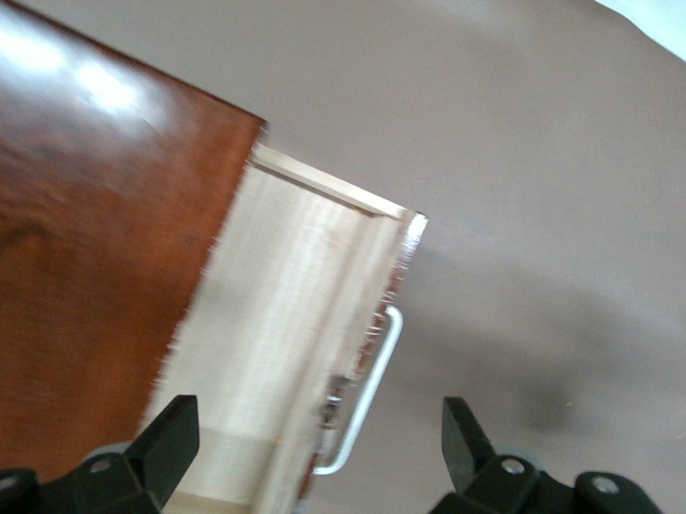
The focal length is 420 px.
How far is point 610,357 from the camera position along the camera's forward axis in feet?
1.914

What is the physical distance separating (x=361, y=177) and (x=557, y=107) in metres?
0.269

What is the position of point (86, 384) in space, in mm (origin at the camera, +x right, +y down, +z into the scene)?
(-165, 78, 261)

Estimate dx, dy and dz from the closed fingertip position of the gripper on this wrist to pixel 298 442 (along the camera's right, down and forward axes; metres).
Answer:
(-0.031, 0.095, 0.194)

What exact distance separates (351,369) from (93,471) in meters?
0.234

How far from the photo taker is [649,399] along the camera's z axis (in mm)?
606

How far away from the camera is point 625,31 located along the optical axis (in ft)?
1.712

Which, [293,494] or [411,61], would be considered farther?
[411,61]

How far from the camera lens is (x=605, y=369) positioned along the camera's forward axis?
0.585 meters

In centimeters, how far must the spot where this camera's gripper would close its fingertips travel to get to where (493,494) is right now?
8.4

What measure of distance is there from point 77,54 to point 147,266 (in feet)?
0.419

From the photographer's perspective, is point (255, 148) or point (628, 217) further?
point (628, 217)

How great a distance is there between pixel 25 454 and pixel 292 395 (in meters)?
0.197

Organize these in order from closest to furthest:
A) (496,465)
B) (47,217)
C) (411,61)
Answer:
(496,465)
(47,217)
(411,61)

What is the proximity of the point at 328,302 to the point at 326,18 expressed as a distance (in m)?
0.316

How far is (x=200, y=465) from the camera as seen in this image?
1.245 feet

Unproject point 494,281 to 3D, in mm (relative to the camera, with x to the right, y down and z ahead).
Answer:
(192, 25, 536)

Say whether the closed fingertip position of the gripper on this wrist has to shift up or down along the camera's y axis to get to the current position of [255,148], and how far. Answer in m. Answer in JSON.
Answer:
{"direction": "up", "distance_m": 0.135}

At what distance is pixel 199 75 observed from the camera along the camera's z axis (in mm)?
441

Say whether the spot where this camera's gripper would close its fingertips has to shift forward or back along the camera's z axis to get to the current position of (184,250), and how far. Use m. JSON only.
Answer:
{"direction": "forward", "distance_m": 0.098}

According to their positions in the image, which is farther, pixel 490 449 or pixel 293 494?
pixel 293 494

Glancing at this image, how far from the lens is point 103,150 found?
0.805 feet

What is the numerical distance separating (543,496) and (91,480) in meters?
0.109

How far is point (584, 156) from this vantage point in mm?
536

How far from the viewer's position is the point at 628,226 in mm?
561

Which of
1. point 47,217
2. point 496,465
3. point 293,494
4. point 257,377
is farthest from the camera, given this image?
point 257,377

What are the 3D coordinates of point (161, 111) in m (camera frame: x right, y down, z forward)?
(-0.111, -0.090, 0.249)
